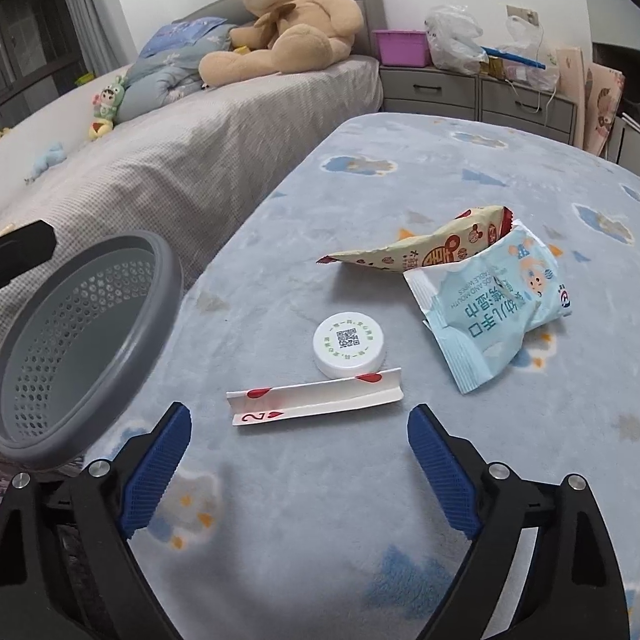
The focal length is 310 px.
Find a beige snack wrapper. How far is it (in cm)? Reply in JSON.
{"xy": [476, 229], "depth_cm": 15.5}
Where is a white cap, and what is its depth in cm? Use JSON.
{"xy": [348, 342], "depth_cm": 15.9}
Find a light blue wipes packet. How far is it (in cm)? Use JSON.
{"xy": [479, 303], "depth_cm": 13.5}
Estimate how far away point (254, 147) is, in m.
0.587
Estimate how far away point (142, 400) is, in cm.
17.2
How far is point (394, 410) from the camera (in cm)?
14.2
